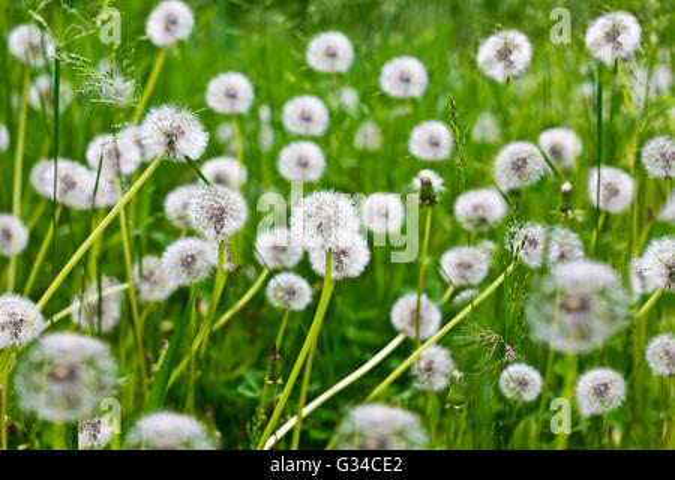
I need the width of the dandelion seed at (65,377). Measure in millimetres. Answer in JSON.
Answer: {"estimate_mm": 43}
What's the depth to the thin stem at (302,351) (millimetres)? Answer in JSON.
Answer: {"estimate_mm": 592}
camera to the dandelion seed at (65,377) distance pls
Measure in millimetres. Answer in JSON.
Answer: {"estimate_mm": 527}
